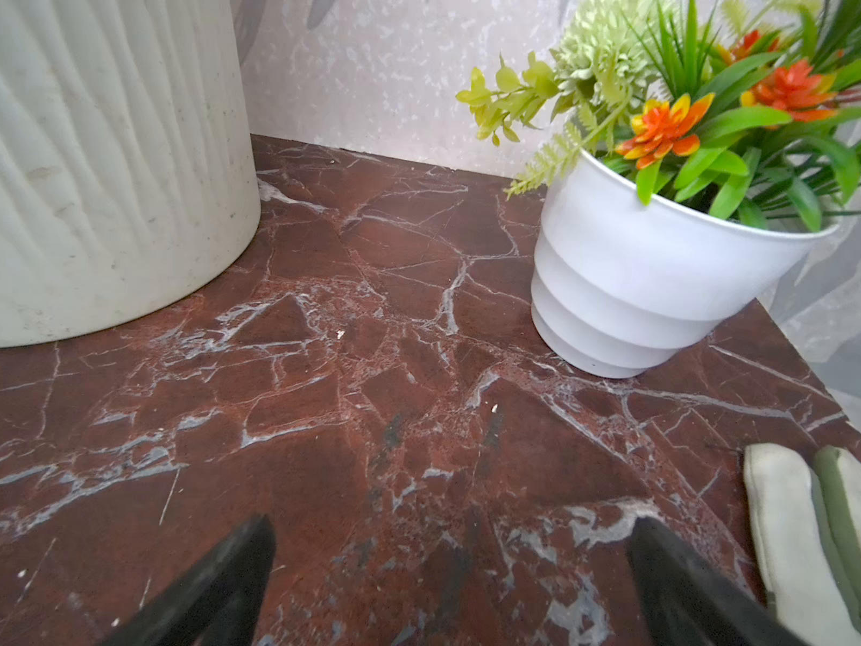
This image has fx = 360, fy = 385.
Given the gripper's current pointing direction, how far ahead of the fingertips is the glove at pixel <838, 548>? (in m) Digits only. 0.044
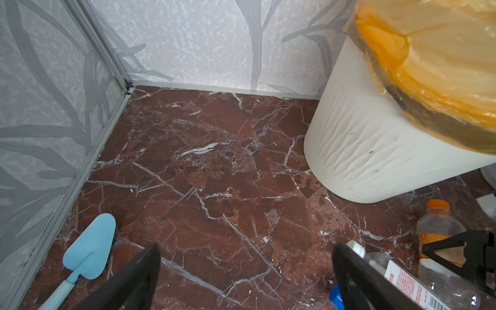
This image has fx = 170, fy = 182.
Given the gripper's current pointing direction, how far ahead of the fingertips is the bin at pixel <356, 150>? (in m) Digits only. 0.170
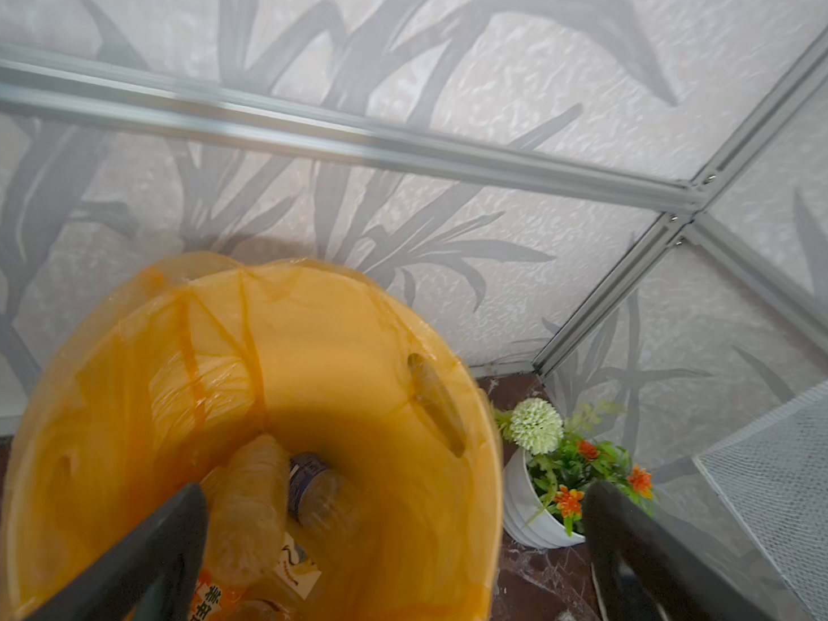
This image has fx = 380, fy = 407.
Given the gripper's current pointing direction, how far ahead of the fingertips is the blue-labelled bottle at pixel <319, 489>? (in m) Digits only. 0.216
